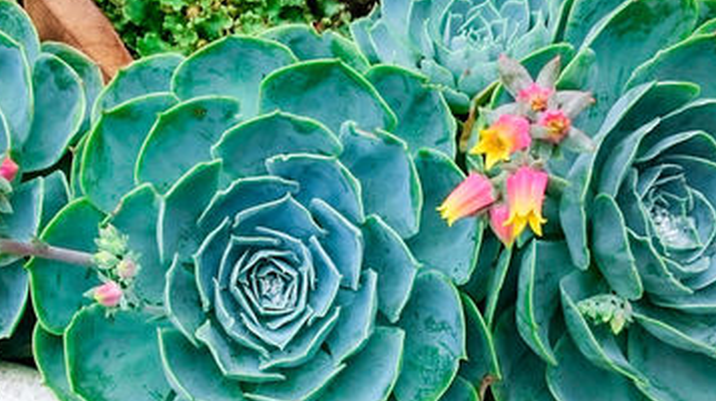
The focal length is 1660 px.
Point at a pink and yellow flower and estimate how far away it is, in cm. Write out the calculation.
Location: (526, 199)
Opposite edges: (518, 235), (530, 167)
Apparent span = sqrt((530 - 518)^2 + (235 - 167)^2) = 69 px
True span ≈ 2.2 cm
Depth = focal length * true span / apparent span = 1660 * 2.2 / 69 = 52.9 cm
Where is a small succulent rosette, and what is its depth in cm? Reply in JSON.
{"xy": [267, 287], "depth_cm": 57.4}
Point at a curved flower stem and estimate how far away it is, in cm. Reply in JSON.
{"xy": [1, 243], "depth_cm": 56.0}
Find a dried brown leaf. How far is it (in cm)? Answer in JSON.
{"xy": [71, 19], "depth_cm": 72.2}
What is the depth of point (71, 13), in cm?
72.4
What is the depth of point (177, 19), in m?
0.767
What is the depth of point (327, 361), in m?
0.571
